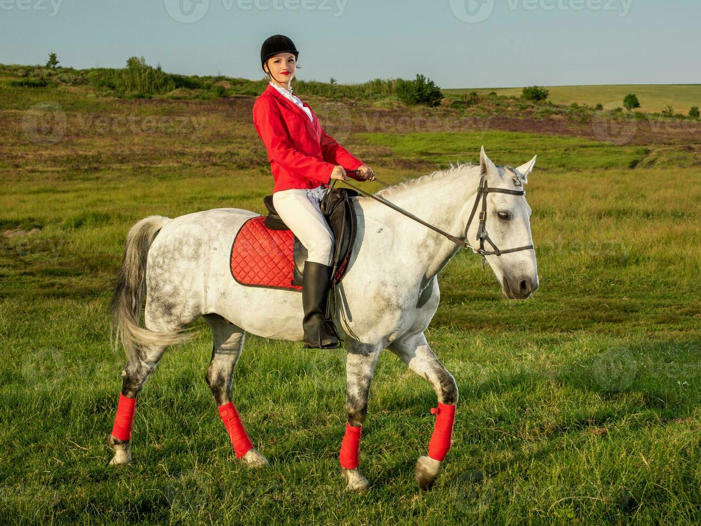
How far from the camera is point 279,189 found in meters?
4.85

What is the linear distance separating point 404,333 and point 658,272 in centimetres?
1081

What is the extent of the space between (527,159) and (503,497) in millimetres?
28402

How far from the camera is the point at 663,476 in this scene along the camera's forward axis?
4.20m

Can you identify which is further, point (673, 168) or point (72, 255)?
point (673, 168)

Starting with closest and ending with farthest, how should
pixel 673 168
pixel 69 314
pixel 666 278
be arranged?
pixel 69 314 → pixel 666 278 → pixel 673 168

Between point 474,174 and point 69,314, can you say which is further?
point 69,314

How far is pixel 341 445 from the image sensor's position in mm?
4917

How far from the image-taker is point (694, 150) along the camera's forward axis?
35.0 metres

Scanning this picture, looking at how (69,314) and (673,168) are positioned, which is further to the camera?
(673,168)

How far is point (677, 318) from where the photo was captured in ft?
34.8

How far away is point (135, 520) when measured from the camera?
4314 mm

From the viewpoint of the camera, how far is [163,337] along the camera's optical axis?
5309 mm

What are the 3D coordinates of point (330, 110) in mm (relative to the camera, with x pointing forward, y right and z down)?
(45079, -1375, -10599)

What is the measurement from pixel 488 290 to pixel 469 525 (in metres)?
9.33

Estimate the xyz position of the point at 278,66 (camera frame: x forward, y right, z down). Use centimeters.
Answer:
(485, -54, -147)

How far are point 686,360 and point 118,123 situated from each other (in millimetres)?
37553

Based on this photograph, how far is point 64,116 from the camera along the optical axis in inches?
1581

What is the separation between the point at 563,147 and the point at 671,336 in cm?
2979

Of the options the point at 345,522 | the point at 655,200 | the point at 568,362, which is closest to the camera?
the point at 345,522

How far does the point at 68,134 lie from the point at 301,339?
1433 inches

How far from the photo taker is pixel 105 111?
4089cm

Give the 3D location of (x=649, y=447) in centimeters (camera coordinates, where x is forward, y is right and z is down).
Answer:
(463, 217, 134)
